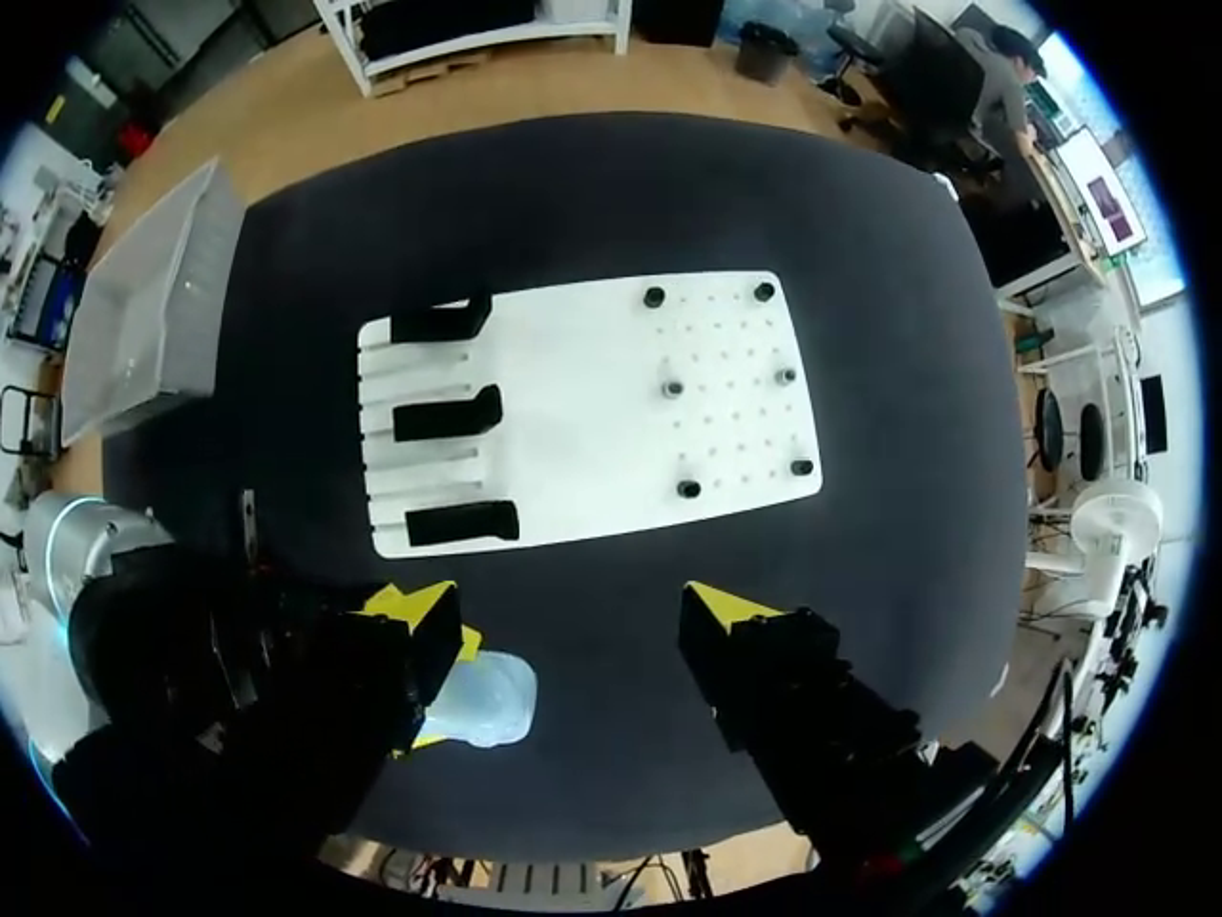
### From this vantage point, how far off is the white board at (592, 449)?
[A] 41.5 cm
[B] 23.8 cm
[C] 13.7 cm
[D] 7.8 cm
[B]

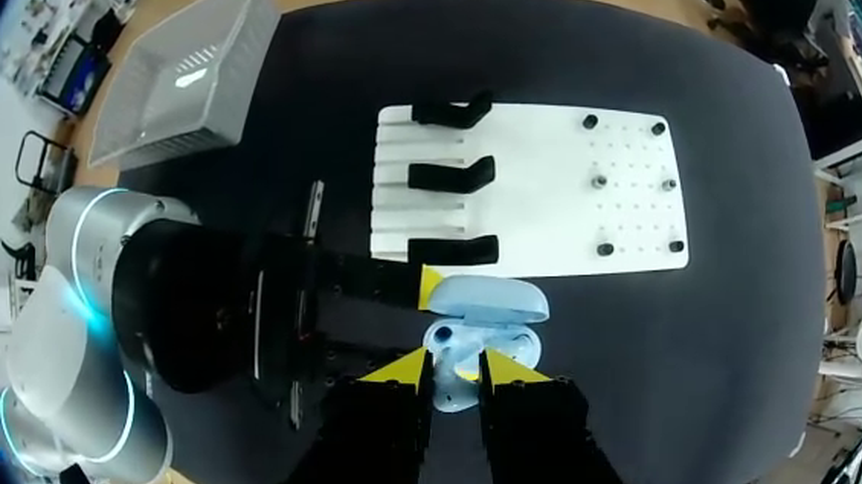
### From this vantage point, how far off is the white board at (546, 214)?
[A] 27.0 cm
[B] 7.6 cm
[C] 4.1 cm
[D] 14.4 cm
[A]

